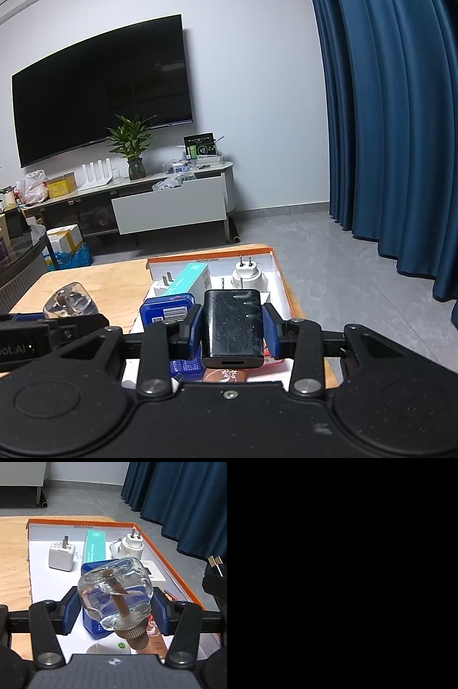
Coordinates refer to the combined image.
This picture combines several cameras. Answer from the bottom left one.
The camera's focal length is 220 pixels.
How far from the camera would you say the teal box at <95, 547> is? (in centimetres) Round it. 33
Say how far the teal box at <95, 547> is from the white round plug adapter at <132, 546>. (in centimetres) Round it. 8
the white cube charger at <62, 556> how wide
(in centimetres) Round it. 4
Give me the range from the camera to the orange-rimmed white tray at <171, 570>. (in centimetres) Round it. 39
